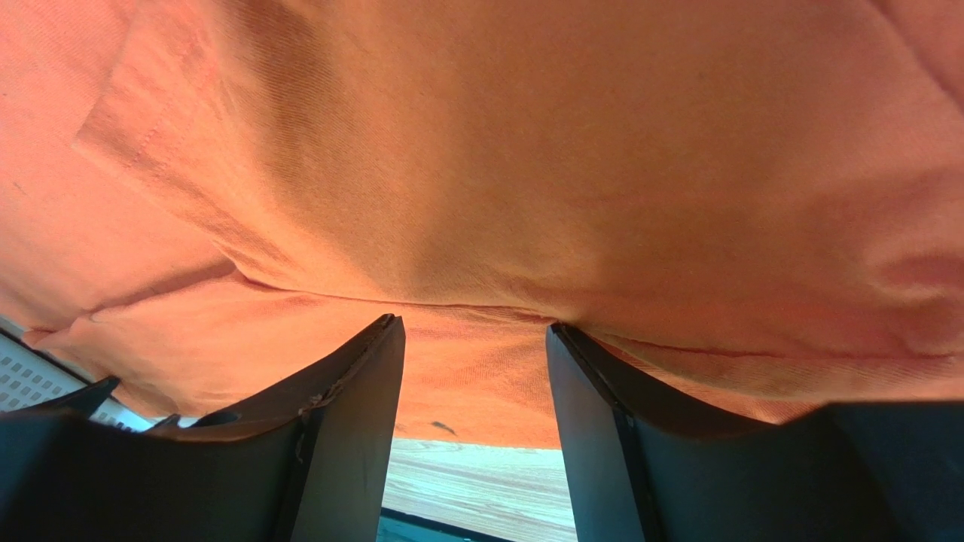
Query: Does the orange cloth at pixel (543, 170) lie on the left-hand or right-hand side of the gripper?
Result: It's right for the orange cloth at pixel (543, 170).
